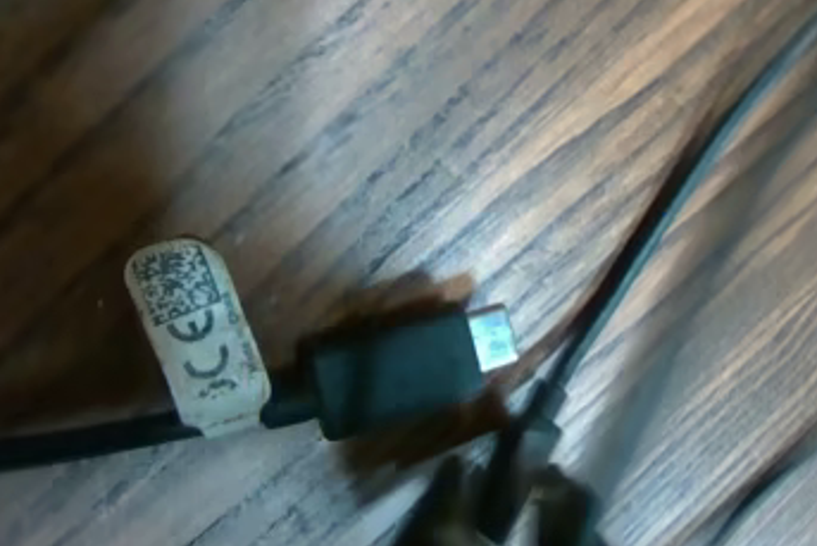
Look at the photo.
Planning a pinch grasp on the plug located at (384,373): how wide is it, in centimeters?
About 1.3 centimeters.
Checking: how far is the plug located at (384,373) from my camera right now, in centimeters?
About 9.9 centimeters.
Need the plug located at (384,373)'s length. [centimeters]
About 3.5 centimeters.
